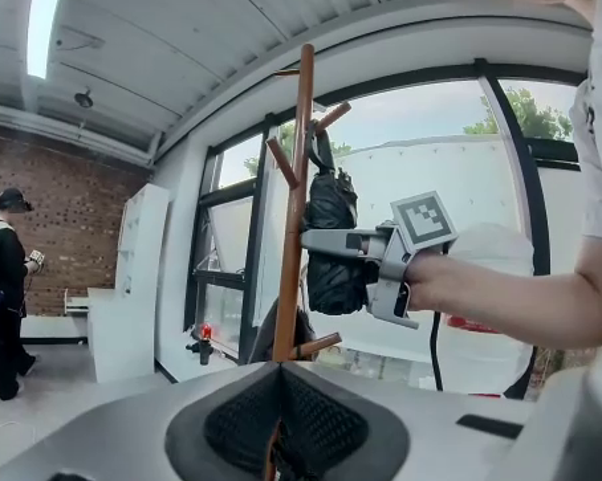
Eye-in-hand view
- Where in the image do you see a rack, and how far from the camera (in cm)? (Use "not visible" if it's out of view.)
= [300, 153], 34.4 cm
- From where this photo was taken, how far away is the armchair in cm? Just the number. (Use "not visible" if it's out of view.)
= not visible
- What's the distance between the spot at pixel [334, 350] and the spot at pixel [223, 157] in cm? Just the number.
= 230.0
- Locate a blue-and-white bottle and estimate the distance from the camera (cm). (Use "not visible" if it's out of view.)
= not visible
